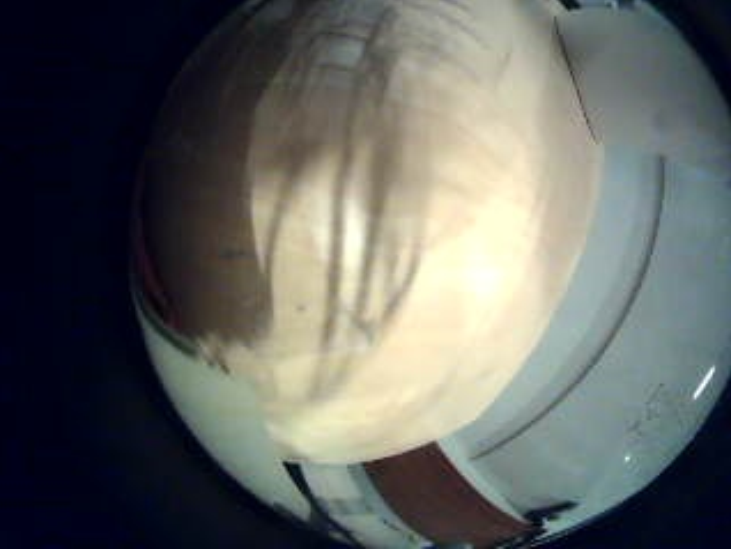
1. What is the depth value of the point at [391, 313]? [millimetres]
72 millimetres
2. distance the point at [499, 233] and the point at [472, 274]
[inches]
1.0 inches
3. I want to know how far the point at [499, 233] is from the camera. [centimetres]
6.2 centimetres
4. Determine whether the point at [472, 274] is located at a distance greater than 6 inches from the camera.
no
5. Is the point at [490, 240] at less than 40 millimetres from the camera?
no
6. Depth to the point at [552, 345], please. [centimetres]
38.0 centimetres
